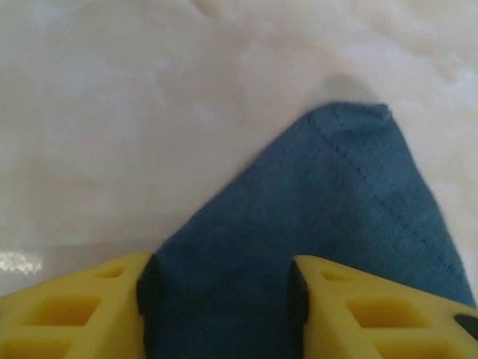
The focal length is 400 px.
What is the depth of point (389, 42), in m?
0.117
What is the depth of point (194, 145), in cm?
10.2
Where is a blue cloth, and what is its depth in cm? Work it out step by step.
Position in the image: (338, 192)
Opposite edges: (165, 287), (430, 194)
Apparent size = √((430 − 165)² + (287 − 194)²) = 281 px
Actual size ≈ 7.7 cm
Depth = focal length × actual size ÷ apparent size = 400 × 7.7 ÷ 281 = 11.0 cm
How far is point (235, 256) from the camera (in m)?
0.099
